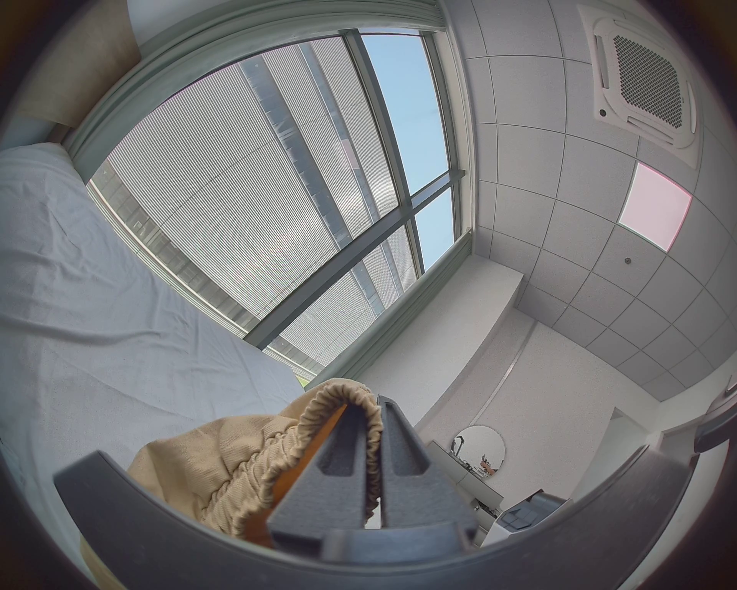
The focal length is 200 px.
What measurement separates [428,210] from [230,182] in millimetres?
1751

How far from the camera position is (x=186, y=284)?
2.828ft

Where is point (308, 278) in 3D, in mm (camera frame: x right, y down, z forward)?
(-436, -126, 1425)

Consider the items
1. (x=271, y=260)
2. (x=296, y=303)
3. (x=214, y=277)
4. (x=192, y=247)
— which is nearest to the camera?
(x=192, y=247)

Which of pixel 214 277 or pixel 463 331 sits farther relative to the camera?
pixel 463 331

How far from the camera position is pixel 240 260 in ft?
3.401

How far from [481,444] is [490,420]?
0.320 metres

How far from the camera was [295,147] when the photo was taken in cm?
94.2

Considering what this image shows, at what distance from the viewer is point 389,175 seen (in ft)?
4.836

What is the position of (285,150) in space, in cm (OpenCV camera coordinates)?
(-45.9, -81.7, 91.7)

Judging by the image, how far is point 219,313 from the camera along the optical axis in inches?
41.80

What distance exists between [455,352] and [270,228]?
1.952 metres

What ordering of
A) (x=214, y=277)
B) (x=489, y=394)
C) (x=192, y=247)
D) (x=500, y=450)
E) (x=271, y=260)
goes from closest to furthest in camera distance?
(x=192, y=247) < (x=214, y=277) < (x=271, y=260) < (x=500, y=450) < (x=489, y=394)

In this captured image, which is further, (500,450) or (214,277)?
(500,450)

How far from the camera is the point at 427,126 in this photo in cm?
145.7

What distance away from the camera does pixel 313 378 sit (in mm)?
1784

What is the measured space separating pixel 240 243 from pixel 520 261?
9.180 feet

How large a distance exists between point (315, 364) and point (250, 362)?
833mm

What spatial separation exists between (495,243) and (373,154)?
1.840 m

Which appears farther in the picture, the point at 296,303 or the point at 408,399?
the point at 408,399

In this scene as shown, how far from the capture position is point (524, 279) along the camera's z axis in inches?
84.57

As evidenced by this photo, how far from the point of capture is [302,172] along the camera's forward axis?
3.423 ft

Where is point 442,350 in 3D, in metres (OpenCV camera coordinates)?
(0.776, 0.573, 1.953)
